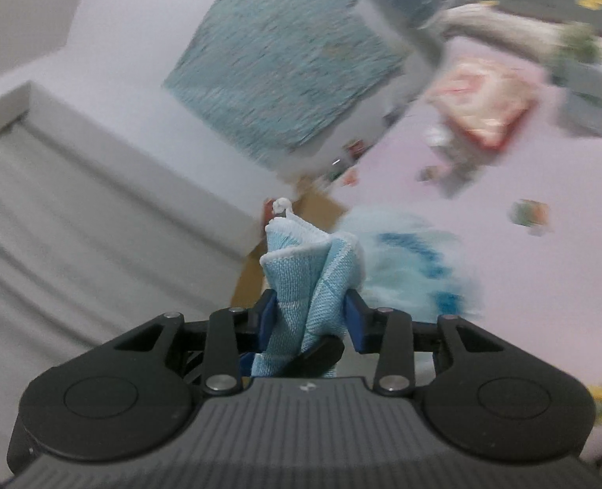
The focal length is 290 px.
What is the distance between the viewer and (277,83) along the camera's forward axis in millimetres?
1605

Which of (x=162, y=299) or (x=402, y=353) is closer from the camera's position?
(x=402, y=353)

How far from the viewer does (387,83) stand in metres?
1.55

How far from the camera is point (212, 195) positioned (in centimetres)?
197.2

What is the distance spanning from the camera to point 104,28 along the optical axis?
4.255 ft

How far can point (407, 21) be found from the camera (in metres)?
1.12

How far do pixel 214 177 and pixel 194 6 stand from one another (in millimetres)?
1233

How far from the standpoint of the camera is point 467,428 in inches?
1.59

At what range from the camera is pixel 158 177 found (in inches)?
71.15

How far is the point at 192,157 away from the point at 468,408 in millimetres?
2135

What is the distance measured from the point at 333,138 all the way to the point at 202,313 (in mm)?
1368

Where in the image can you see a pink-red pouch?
(485, 106)

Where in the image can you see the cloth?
[304, 271]

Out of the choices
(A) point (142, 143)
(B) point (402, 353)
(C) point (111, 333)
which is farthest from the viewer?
(A) point (142, 143)

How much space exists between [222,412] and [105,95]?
8.054 ft

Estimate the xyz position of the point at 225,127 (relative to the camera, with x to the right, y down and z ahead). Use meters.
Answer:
(-0.512, -0.786, 1.814)

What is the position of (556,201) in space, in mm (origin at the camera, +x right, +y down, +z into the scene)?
(298, -47, 239)

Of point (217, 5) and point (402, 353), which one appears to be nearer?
point (402, 353)

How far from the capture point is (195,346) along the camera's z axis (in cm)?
8.5
